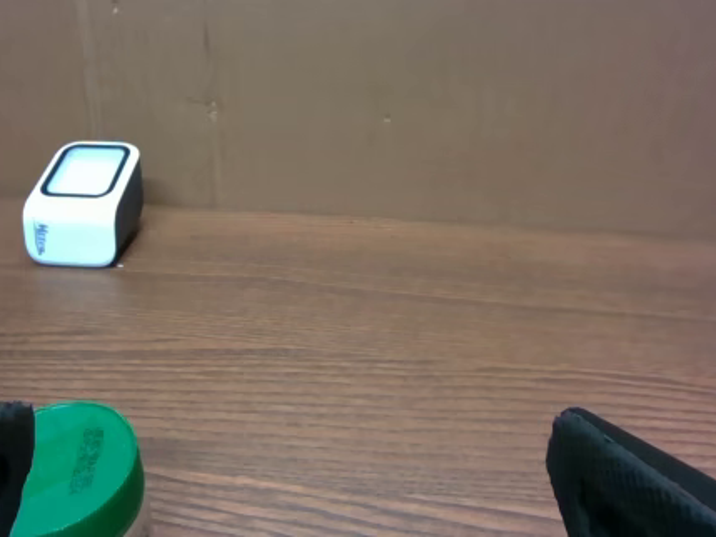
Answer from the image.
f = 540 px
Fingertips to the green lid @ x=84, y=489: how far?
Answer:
The distance from the fingertips to the green lid @ x=84, y=489 is 117 mm.
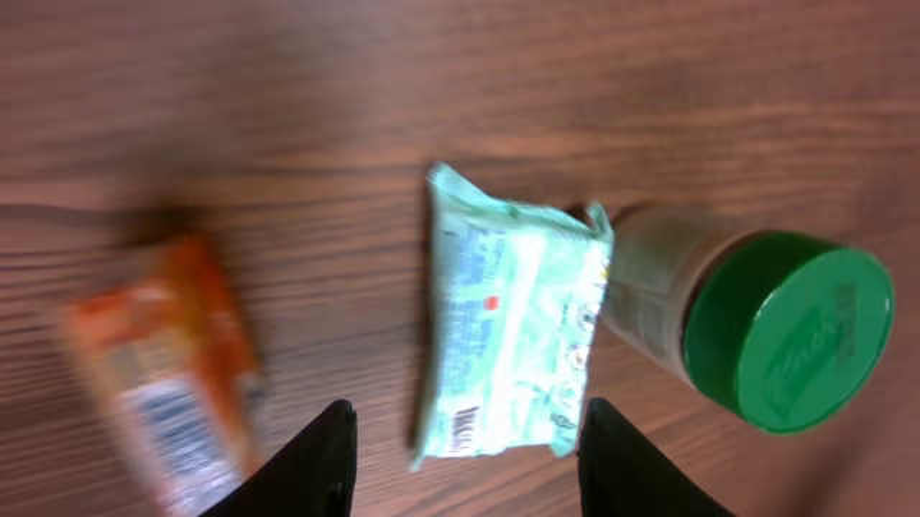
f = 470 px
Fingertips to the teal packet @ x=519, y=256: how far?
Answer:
The distance from the fingertips to the teal packet @ x=519, y=256 is 87 mm.
